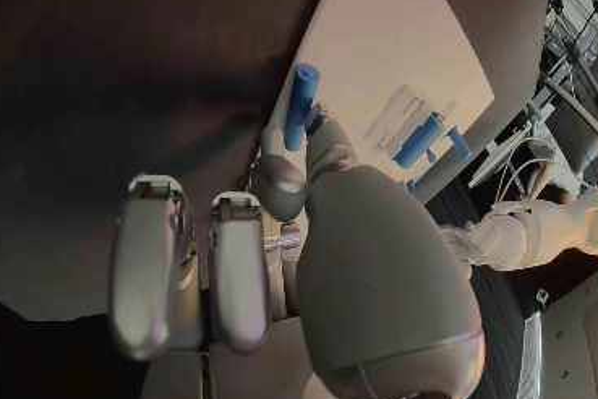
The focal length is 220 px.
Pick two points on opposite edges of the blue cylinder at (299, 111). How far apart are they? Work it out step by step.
Real size ~ 5.0 cm
Endpoints: (293, 150), (308, 65)
Size in pixels = sqrt((308 - 293)**2 + (150 - 65)**2) = 86 px
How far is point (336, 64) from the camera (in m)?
0.128
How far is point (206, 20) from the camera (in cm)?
8.0
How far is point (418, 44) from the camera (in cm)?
14.3
